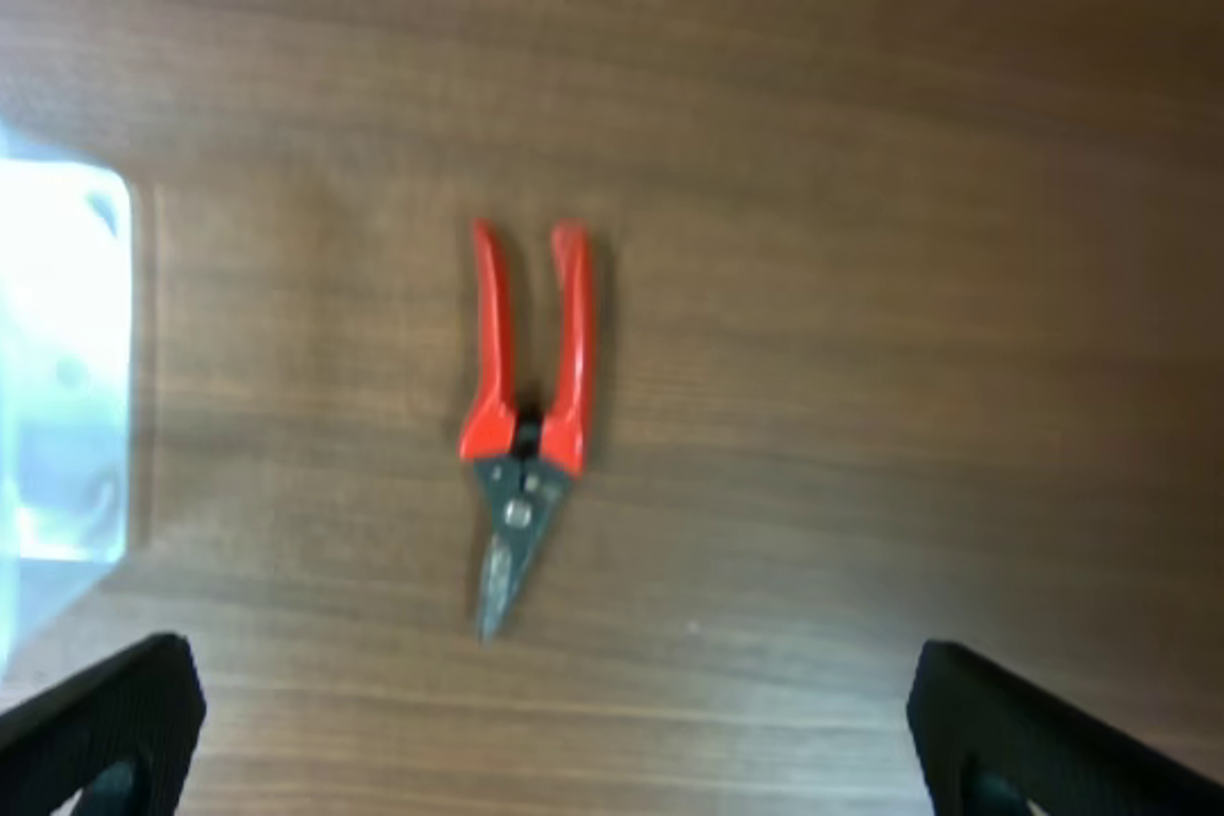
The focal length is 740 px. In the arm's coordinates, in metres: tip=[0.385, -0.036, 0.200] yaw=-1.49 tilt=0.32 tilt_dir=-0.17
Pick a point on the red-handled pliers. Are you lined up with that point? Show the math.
Red-handled pliers: at (522, 445)
Where the gripper would land: (520, 433)
Offset right in the image ≈ 0.002 m
Offset up in the image ≈ -0.005 m
Image right, in the arm's axes = (cos(yaw), sin(yaw)) = (cos(-1.49), sin(-1.49)) = (0.081, -0.997)
Image up, in the arm's axes = (-sin(yaw), cos(yaw)) = (0.997, 0.081)
Move = offset right × image right + offset up × image up = 0.002 × (0.081, -0.997) + (-0.005) × (0.997, 0.081) = (-0.005, -0.002) m
New position = tip + move = (0.385, -0.036) + (-0.005, -0.002) = (0.380, -0.038) m
Distance to move = √((-0.005)² + (-0.002)²) = 0.005 m
Lined up (within 0.02 m)? 0.005 < 0.02, so yes
